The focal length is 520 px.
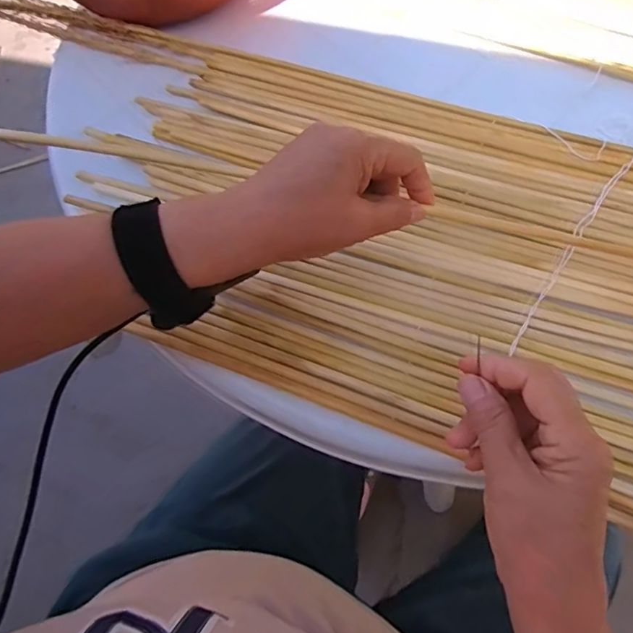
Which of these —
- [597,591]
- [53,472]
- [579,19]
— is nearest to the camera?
[597,591]

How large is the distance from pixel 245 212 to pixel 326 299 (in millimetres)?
151

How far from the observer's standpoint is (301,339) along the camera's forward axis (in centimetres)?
39.4

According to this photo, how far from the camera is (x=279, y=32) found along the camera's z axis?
20.28 inches

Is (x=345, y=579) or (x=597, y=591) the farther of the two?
(x=345, y=579)

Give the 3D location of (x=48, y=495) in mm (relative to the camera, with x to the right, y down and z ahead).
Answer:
(-462, 303, 1044)

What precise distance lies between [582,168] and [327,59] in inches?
10.65

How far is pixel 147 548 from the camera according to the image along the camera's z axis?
0.49m

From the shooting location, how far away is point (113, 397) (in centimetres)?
112.2

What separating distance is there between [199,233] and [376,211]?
0.09 meters

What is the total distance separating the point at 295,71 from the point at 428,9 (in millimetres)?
153

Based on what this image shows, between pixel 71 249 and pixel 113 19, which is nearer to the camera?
pixel 71 249

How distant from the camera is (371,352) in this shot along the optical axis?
38.5cm

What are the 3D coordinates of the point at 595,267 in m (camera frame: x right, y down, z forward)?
(0.216, -0.037, 0.379)

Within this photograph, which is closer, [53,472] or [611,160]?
[611,160]

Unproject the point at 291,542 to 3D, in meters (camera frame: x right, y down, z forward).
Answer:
(-0.018, 0.197, 0.508)

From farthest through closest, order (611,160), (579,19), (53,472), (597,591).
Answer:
(53,472) → (579,19) → (611,160) → (597,591)

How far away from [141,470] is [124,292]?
3.057ft

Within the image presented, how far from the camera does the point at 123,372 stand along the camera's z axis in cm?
113.6

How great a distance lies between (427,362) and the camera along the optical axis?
373 millimetres

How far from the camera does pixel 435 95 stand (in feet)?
1.59

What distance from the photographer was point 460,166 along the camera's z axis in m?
0.42

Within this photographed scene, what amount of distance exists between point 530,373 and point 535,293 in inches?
5.36
